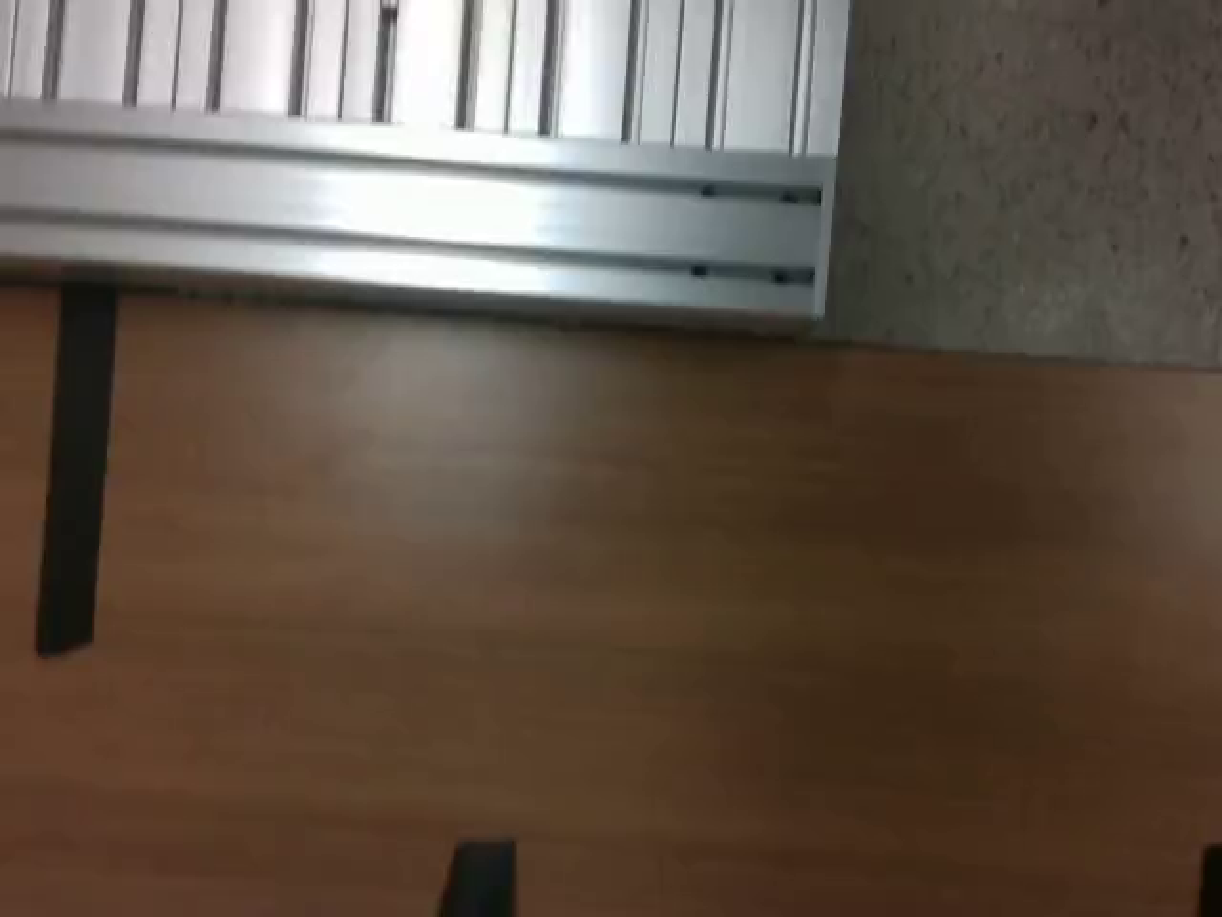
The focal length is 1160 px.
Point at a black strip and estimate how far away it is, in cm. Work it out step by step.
Position in the image: (75, 469)
Edge pixels: (49, 468), (106, 473)
Span in the image = √((106 − 49)² + (473 − 468)²) = 57 px
Actual span ≈ 2.3 cm
Depth = focal length × actual span / span in the image = 1160 × 2.3 / 57 = 46.8 cm
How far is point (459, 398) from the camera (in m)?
0.480
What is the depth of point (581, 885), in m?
0.479
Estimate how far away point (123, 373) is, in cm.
48.2
